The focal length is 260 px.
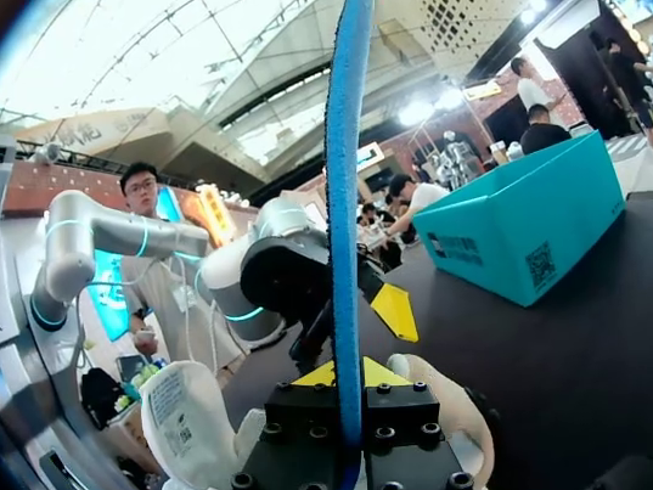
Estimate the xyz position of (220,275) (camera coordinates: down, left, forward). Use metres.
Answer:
(0.044, 0.165, 0.373)

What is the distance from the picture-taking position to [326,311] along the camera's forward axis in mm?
241

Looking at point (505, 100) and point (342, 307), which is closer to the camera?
point (342, 307)

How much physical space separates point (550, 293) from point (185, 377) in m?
0.362

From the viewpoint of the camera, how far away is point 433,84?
16.986ft

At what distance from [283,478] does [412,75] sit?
6.871 meters

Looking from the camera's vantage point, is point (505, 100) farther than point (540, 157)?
Yes

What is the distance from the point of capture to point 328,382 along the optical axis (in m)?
0.088

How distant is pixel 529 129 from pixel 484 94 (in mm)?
4452

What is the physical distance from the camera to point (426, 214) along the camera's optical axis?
1.466ft

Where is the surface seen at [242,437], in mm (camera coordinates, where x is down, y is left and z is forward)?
(121, 58, 124)

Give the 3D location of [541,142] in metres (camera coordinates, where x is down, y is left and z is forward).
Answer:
(-0.773, -1.474, 1.220)

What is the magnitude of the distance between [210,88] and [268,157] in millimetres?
2830

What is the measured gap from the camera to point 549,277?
21.6cm

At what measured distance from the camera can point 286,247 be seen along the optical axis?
233 millimetres

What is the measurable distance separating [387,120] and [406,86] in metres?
1.314

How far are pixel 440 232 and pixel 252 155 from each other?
6821 mm

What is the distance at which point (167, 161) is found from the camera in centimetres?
460.7

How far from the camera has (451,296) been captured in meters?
0.387

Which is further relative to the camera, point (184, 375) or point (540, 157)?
point (540, 157)

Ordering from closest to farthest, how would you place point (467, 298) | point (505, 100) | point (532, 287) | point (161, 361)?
point (532, 287) < point (467, 298) < point (161, 361) < point (505, 100)

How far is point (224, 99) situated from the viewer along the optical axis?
4480mm

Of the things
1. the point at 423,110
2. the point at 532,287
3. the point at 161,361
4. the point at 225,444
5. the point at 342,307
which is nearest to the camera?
the point at 342,307
